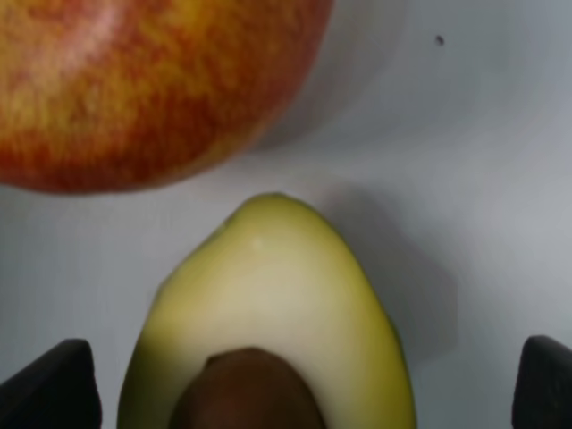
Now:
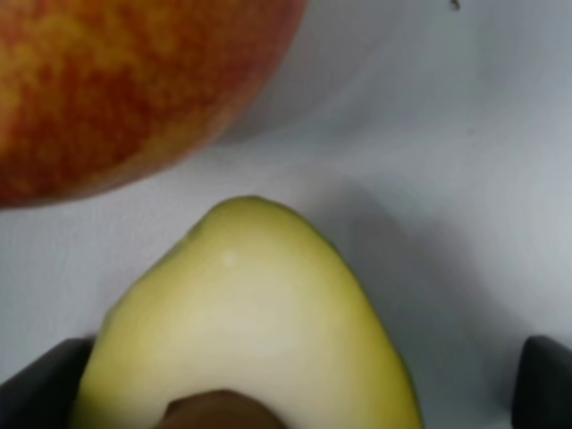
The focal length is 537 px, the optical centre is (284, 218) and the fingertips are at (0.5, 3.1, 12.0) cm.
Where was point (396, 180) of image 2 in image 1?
[393, 183]
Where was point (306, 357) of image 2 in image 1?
[317, 323]
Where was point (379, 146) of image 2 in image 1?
[379, 155]
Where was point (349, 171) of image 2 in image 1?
[353, 175]
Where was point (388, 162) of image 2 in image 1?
[386, 168]
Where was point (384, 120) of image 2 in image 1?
[383, 133]
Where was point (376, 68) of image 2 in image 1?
[376, 91]
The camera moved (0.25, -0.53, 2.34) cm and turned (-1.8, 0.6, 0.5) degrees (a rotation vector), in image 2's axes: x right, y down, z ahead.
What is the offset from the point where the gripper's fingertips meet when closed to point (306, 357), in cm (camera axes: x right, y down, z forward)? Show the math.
In image 1: (317, 323)
Lens distortion: small
With the camera's turn undone = (317, 323) rotated by (1.8, -0.6, -0.5) degrees = (312, 305)
Parallax in y = 305 − 357 = -52 px
Pixels from centre = 305 − 218 = 87 px
Depth = (focal length × move down − pixels from centre × move ahead) ÷ parallax = (537 × (-0.53) − 87 × 2.34) ÷ (-52) = (-284.61 − 203.58) ÷ (-52) = -488.19 ÷ (-52) = 9.4 cm
Right of the camera = (x − centre x) × depth ÷ focal length = (306 − 284) × 9.4 ÷ 537 = 0.4 cm
Down from the camera = (y − centre y) × depth ÷ focal length = (357 − 218) × 9.4 ÷ 537 = 2.4 cm
From the fingertips = (right, down, depth) − fingertips = (0.4, 2.4, 9.4) − (0.5, 3.1, 12.0) = (-0.1, -0.7, -2.6) cm
Between the fingers? maybe
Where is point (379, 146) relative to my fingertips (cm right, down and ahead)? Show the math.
In image 1: (379, 155)
Lens distortion: small
With the camera's turn undone = (379, 155) rotated by (1.8, -0.6, -0.5) degrees = (373, 137)
Parallax in y = 137 − 146 = -9 px, too small to triangulate
Estimated depth ≈ 12.1 cm
Right of the camera = (x − centre x) × depth ÷ focal length = (379 − 284) × 12.1 ÷ 537 = 2.1 cm
Down from the camera = (y − centre y) × depth ÷ focal length = (146 − 218) × 12.1 ÷ 537 = -1.6 cm
From the fingertips = (right, down, depth) − fingertips = (2.1, -1.6, 12.1) − (0.5, 3.1, 12.0) = (1.6, -4.7, 0.1) cm
Between the fingers? no
